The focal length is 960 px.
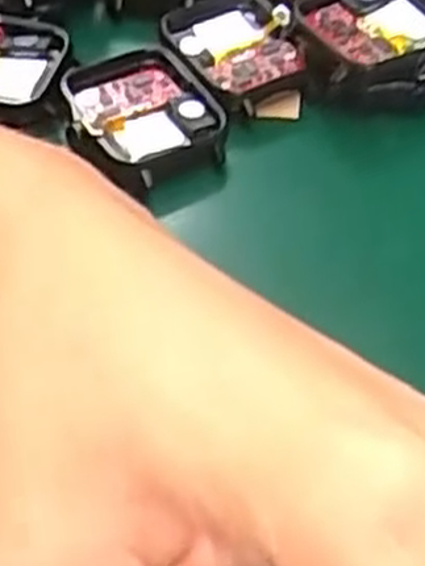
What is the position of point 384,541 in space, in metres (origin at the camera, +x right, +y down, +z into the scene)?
(0.024, 0.035, 0.128)

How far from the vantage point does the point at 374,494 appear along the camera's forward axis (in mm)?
131

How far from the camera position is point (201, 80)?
11.25 inches

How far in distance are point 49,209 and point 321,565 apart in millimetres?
86

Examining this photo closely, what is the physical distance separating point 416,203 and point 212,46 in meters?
0.077

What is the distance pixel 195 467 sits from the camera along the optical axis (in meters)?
0.141

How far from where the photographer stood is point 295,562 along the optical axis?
0.133 m

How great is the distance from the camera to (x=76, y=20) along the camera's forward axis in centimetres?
30.4

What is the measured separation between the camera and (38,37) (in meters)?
0.290

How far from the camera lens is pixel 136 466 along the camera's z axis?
144 millimetres

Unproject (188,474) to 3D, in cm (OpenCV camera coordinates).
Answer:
(-0.4, 2.8, 14.1)

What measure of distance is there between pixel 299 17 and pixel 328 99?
0.025 m

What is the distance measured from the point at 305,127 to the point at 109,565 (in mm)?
179

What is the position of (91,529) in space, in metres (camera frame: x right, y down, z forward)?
(-0.018, 0.037, 0.140)

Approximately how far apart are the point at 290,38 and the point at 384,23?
2.9 centimetres

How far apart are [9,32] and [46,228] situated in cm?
13.4

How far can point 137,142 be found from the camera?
0.878ft

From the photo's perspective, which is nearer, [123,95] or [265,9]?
[123,95]

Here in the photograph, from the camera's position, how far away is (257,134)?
0.285 metres
